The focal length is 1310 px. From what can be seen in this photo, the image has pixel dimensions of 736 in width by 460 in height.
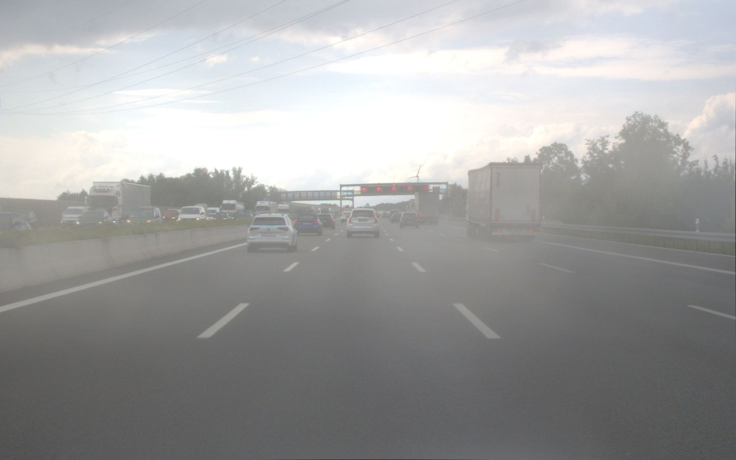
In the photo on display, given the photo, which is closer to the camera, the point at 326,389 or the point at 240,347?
the point at 326,389

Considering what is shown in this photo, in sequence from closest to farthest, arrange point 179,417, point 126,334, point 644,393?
point 179,417 → point 644,393 → point 126,334

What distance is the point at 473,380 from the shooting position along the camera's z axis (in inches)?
475

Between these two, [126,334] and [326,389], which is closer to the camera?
[326,389]

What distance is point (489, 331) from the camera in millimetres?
16972

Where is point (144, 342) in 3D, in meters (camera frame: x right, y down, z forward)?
(-2.60, 1.37, 15.46)

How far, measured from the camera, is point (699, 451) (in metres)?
8.44

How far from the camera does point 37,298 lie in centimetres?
2316

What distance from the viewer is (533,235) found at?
64744 millimetres

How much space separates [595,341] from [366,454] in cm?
779

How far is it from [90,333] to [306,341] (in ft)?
9.45

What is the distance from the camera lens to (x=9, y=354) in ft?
46.3

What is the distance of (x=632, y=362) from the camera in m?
13.6

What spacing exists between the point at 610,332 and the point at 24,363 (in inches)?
297

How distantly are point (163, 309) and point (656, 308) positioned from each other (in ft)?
25.7

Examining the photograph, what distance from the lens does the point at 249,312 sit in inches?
783

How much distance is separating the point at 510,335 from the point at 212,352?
159 inches

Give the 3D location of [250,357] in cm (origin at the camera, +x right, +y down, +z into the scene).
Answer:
(-122, 139, 1385)

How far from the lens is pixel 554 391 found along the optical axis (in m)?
11.3

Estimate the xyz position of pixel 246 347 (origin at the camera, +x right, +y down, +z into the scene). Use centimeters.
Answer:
(-135, 137, 1485)

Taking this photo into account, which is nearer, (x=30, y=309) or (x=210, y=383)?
(x=210, y=383)

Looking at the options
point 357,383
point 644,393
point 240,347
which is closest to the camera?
point 644,393

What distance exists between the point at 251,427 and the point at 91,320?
969cm
